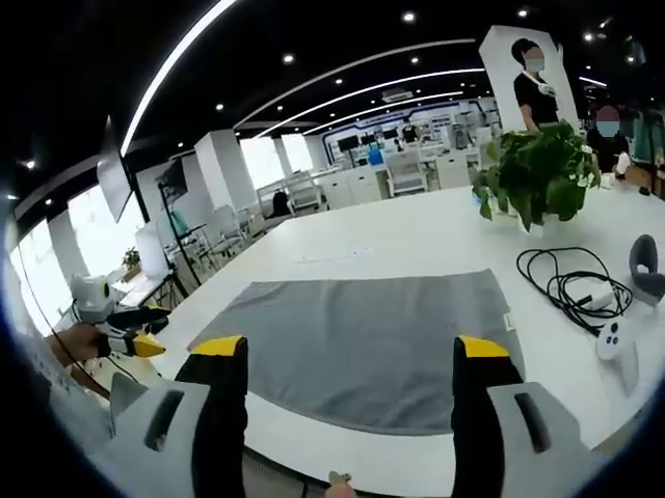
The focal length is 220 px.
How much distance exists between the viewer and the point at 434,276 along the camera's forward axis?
46.2cm

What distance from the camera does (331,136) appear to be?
19.368 feet

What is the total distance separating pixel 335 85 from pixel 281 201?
3.296 metres

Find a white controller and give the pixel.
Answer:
(610,338)

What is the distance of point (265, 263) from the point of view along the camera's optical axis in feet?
2.824

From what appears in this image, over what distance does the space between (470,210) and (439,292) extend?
48.0cm

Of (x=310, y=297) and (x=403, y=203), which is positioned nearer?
(x=310, y=297)

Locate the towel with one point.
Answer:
[379, 342]

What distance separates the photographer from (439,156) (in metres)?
2.475

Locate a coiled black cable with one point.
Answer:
[569, 282]

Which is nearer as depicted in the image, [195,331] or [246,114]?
[195,331]

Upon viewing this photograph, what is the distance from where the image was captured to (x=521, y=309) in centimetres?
28.1

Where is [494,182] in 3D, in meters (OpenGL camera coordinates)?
(0.399, 0.164, -0.469)

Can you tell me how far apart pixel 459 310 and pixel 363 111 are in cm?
655.8

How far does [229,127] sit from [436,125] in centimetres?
532.7

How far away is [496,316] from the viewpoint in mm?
295

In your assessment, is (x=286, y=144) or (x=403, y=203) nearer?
(x=403, y=203)

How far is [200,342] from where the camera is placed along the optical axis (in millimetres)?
452

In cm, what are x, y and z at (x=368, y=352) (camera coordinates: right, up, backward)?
(4.1, -18.2, -33.4)

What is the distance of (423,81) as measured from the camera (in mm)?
4425
